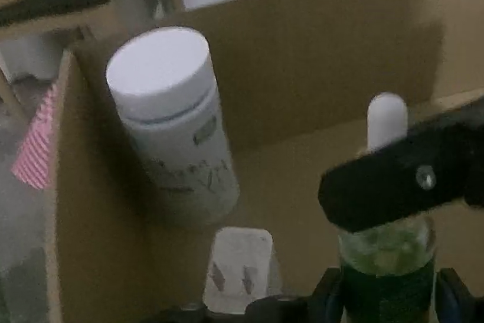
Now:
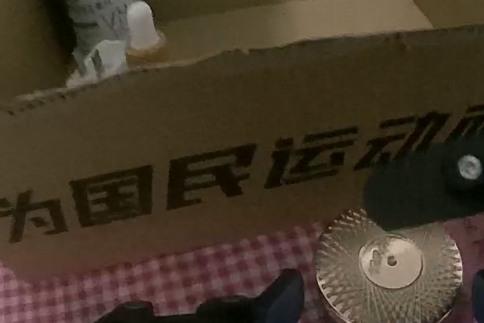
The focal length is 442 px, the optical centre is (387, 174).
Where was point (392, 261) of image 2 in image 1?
out of view
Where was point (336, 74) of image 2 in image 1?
out of view
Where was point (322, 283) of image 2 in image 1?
out of view
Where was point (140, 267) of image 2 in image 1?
out of view
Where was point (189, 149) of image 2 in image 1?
out of view
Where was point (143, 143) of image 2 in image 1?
out of view
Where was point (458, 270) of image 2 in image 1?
out of view
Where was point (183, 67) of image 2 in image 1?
out of view
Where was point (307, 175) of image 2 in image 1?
out of view
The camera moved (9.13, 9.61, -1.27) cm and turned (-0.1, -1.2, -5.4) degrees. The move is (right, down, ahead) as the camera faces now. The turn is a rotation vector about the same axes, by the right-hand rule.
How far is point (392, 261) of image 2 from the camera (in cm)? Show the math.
In image 1: out of view, so can't triangulate
Estimated depth: about 16.2 cm
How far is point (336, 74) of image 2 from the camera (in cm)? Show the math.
In image 1: out of view, so can't triangulate
Estimated depth: about 14.2 cm
